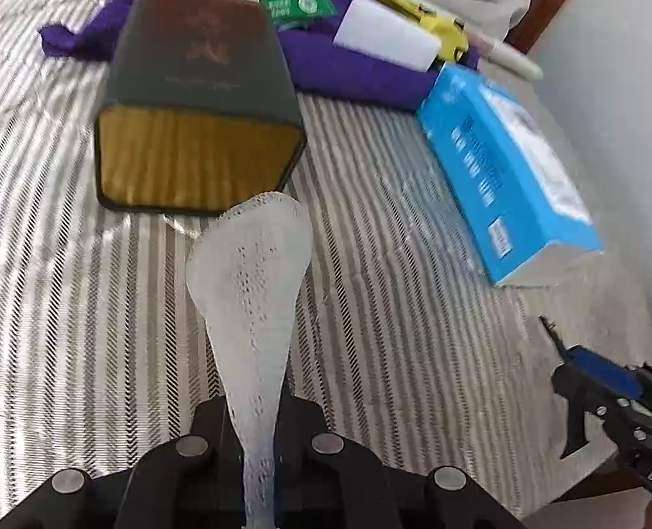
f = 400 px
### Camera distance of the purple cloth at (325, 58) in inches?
approx. 9.3 in

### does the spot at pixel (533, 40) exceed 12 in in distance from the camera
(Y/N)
Y

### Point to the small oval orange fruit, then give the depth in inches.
not found

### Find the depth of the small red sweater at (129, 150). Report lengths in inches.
not visible

